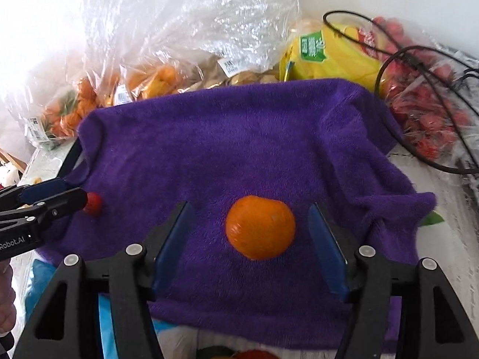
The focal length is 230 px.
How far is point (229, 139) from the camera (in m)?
0.226
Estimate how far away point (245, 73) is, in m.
0.231
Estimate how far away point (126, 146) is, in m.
0.254
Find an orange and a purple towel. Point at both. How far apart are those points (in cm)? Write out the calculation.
Orange: at (259, 225), depth ≈ 12.5 cm
Purple towel: at (300, 144), depth ≈ 20.4 cm
Difference in the image plane ≈ 6.3 cm
Depth difference = 20.4 − 12.5 = 7.9 cm
Total distance = √(difference in the image plane² + depth difference²) = √(6.3² + 7.9²) = 10.1 cm
